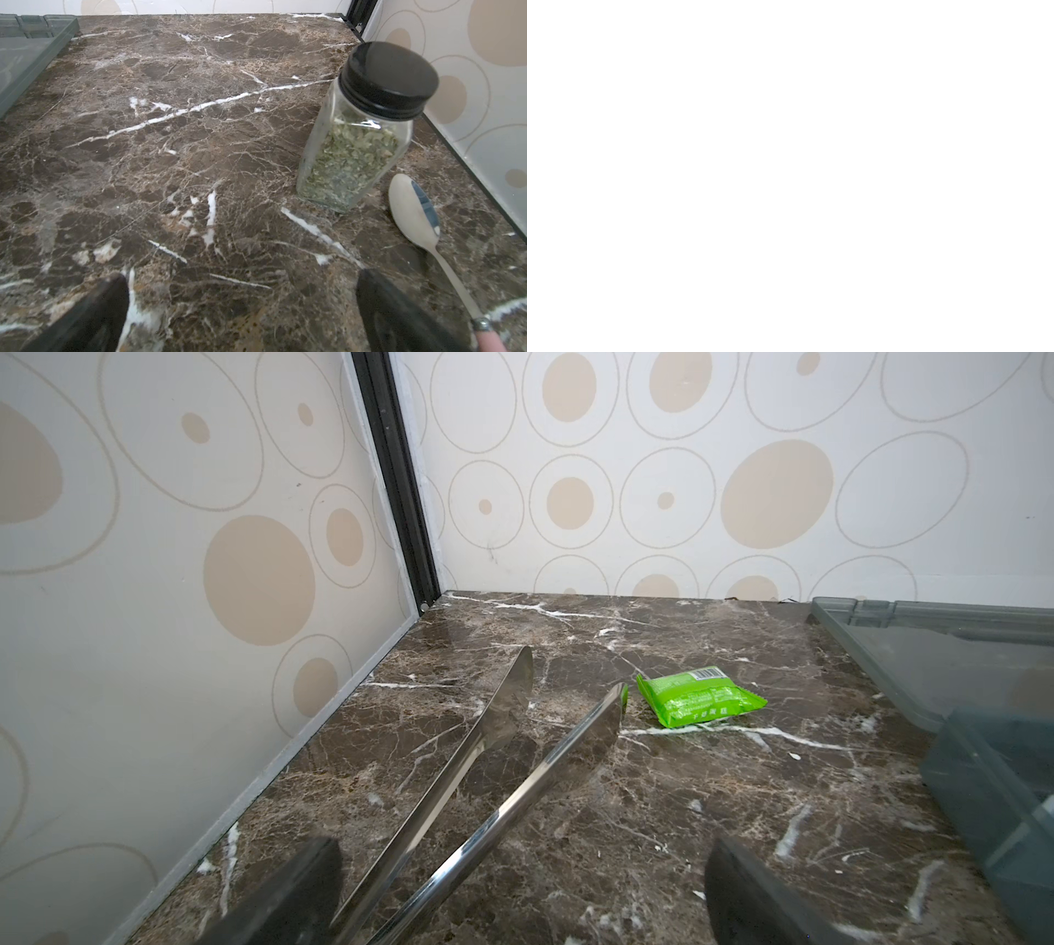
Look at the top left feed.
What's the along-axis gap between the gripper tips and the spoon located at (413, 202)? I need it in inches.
3.3

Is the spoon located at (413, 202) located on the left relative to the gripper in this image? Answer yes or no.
No

